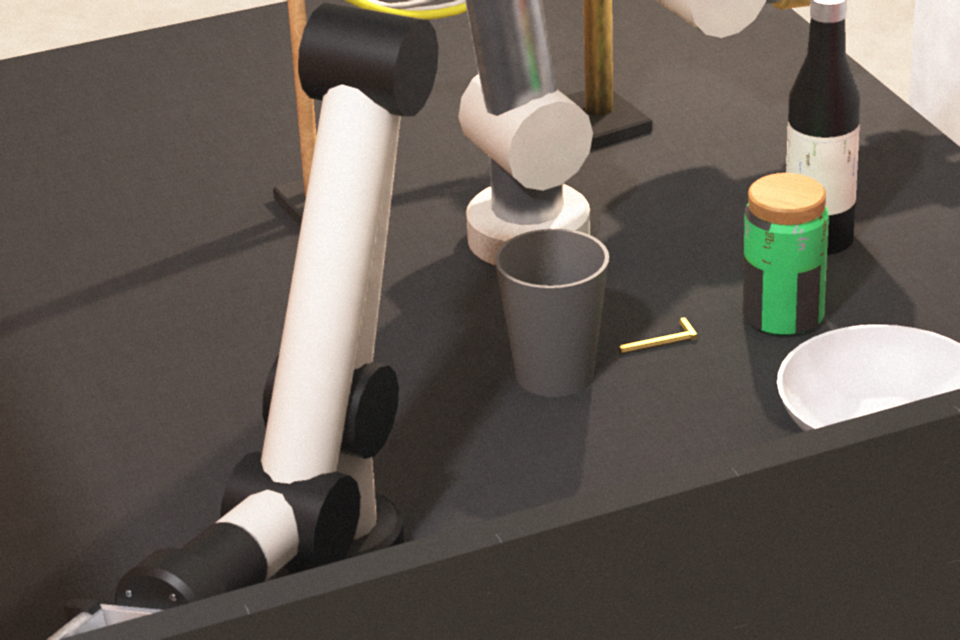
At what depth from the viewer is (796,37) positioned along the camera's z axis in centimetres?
247.5

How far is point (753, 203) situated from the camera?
1.969 metres

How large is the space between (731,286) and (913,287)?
0.152 m

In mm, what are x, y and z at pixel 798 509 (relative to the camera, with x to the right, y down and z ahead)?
(164, 98, 1272)

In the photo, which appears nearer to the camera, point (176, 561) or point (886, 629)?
point (886, 629)

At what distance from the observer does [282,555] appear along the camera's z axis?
162.7cm

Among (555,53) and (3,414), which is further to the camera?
(555,53)

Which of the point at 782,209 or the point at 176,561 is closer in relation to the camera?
the point at 176,561

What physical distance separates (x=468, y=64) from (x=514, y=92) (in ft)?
1.365

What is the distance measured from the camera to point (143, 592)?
1.548 m

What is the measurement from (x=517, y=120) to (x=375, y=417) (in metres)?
0.424

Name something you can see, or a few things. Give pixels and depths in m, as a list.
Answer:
- jar [785, 254]: 1.970 m
- bottle [827, 120]: 2.052 m

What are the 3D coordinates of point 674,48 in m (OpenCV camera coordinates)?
(0.194, -0.271, 2.465)

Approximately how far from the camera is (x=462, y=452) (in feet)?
6.235

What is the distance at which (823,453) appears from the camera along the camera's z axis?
1.259m

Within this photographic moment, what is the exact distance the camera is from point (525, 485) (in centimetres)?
186.2

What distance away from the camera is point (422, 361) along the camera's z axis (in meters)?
2.009

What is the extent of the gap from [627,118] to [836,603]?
3.456ft
